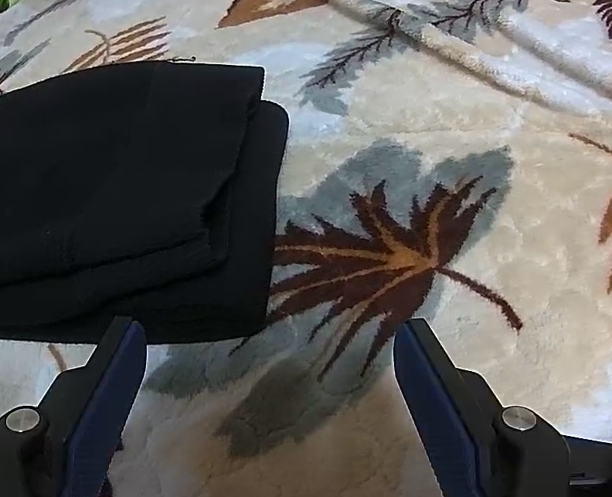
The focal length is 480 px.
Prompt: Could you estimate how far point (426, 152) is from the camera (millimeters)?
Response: Around 223 mm.

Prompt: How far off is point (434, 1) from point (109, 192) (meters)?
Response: Around 0.268 m.

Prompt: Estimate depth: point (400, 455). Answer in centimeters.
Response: Around 14.3 cm.

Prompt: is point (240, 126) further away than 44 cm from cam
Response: Nope.

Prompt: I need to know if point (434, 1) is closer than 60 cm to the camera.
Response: Yep.

